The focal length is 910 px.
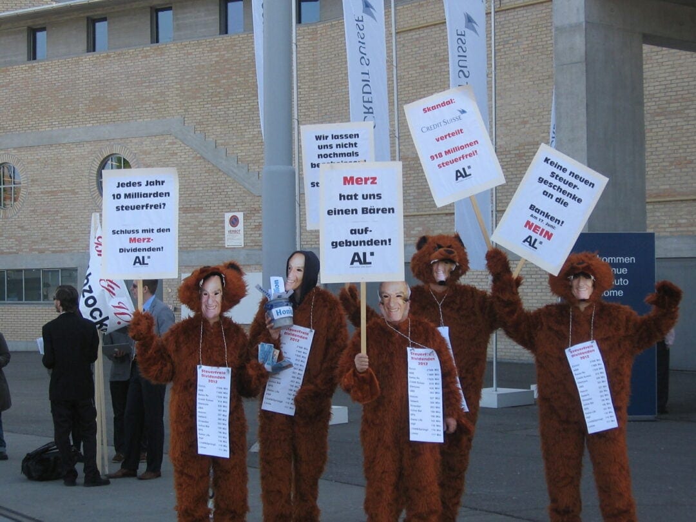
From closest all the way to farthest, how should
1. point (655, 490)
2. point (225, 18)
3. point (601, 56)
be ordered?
point (655, 490)
point (601, 56)
point (225, 18)

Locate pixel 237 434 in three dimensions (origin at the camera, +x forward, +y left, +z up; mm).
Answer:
(5699, 695, -1088)

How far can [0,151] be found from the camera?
2723 cm

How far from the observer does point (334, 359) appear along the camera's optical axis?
19.3 ft

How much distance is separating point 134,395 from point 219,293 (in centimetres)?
304

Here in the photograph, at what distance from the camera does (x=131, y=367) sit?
863cm

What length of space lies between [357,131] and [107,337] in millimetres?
3493

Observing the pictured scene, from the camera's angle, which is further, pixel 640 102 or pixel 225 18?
pixel 225 18

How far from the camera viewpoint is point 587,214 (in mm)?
6074

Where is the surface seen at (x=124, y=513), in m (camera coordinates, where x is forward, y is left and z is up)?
(7.00, 1.72, -1.95)

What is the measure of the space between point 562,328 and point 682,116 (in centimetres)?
1365

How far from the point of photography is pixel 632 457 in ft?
29.3

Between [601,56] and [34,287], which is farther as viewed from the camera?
[34,287]

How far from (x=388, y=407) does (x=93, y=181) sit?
22.1 metres

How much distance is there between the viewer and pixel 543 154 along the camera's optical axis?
6141 mm

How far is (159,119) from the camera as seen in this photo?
25.0m

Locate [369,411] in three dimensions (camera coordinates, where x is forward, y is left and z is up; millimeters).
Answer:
(5379, -128, -893)

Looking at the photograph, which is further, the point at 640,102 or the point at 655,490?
the point at 640,102

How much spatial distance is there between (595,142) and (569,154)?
35 centimetres

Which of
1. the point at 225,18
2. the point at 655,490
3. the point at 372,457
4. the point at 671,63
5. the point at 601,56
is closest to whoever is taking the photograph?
the point at 372,457

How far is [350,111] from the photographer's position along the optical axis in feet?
42.5

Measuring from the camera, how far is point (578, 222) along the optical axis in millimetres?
6070

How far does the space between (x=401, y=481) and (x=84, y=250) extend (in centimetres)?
2203
